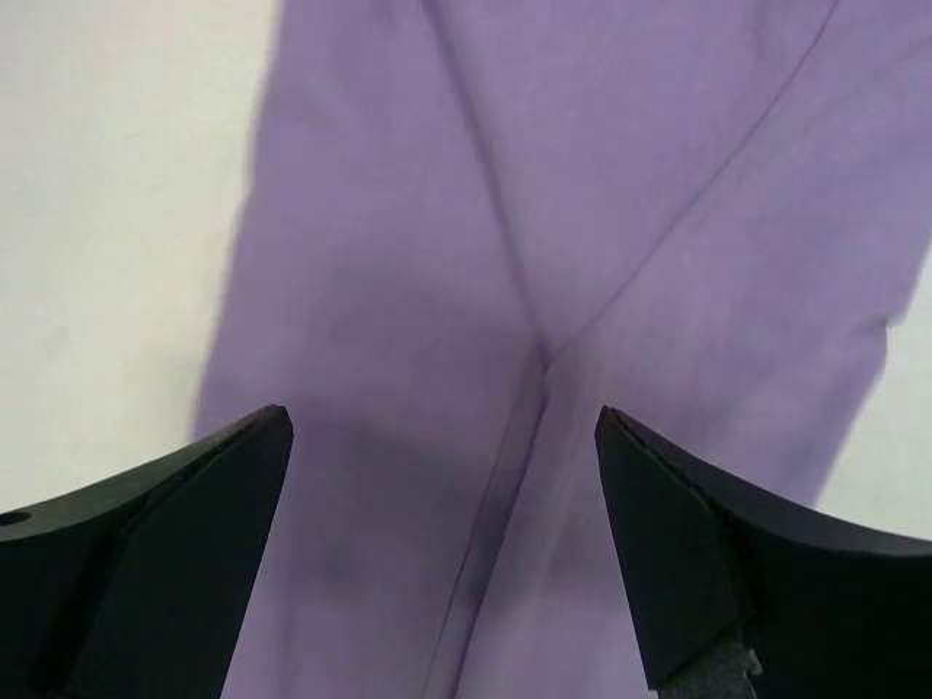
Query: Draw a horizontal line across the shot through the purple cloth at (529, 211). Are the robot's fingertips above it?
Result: no
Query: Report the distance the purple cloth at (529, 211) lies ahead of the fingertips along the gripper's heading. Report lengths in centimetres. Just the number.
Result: 7.7
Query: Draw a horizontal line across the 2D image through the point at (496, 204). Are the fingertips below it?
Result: yes
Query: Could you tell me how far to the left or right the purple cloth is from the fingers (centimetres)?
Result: right 2.7
